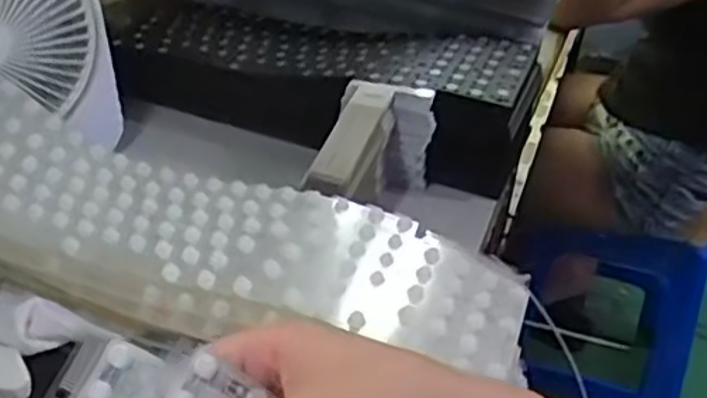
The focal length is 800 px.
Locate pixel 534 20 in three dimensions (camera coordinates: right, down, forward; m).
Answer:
(0.172, -0.170, 0.769)

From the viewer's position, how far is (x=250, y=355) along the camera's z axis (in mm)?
376

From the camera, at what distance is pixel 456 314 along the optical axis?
0.468m

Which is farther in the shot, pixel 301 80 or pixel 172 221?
pixel 301 80

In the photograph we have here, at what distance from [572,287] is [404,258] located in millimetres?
1270

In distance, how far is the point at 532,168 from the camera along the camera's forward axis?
1.179 m

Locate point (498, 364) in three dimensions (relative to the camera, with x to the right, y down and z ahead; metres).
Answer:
(0.080, 0.092, 0.450)

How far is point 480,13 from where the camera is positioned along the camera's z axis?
0.793 metres

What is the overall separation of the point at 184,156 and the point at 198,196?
17.9cm

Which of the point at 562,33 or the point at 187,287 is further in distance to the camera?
the point at 562,33

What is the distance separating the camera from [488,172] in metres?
0.647

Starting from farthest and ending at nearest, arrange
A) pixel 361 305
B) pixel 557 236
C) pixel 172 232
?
pixel 557 236 → pixel 172 232 → pixel 361 305

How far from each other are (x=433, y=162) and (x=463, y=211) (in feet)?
0.172

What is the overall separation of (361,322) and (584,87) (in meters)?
1.178

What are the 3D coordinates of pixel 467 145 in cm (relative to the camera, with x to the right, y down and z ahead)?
(8.9, -4.2, 63.4)

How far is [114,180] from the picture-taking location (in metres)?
0.562

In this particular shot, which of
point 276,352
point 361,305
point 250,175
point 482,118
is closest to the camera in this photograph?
point 276,352

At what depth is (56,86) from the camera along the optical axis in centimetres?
61.3

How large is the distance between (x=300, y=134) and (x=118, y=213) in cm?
21.6

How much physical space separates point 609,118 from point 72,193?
1026 mm

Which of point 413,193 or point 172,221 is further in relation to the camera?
point 413,193

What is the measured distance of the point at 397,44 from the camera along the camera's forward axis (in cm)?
71.4

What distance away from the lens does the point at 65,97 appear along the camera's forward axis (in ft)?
2.034
